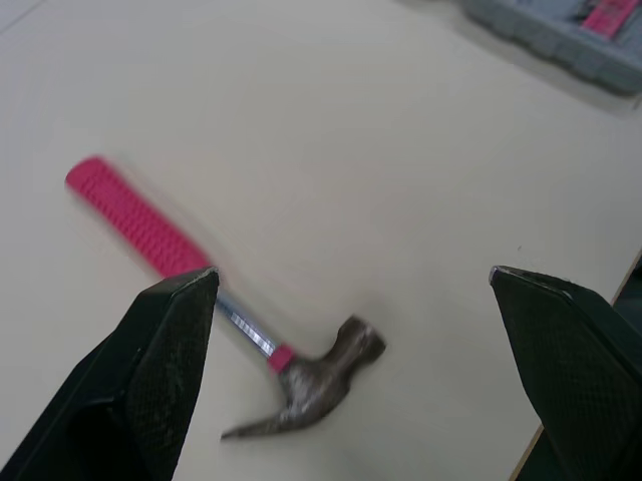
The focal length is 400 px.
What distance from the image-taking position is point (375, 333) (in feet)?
0.53

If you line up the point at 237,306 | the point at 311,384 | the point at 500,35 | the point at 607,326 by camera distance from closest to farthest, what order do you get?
the point at 607,326 < the point at 311,384 < the point at 237,306 < the point at 500,35

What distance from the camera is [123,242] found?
19.8 cm

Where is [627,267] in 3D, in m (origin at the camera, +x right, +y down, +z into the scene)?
(0.138, 0.011, 0.178)

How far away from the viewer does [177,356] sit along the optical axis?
2.82 inches

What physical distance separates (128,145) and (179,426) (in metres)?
0.19

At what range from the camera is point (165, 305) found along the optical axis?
7.1 centimetres

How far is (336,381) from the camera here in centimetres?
15.4

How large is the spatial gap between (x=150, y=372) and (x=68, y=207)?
18.2 centimetres

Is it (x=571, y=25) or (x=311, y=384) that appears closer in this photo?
(x=311, y=384)

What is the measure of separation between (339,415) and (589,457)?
0.11 meters

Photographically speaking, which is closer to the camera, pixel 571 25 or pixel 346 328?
pixel 346 328

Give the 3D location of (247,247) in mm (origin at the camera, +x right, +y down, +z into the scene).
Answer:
(-38, 2, 193)

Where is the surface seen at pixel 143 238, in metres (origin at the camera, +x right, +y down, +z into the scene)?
(-0.084, -0.001, 0.184)

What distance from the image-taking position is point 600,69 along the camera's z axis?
20.6 cm

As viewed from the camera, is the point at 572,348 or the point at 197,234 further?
the point at 197,234

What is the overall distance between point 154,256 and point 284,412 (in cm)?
9.1

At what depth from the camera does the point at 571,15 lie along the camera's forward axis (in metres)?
0.22

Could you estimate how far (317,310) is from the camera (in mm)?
179

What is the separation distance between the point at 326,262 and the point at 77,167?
5.37 inches

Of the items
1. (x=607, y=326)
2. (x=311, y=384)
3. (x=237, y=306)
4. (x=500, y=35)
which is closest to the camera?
(x=607, y=326)

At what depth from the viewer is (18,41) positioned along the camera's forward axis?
25.3 cm
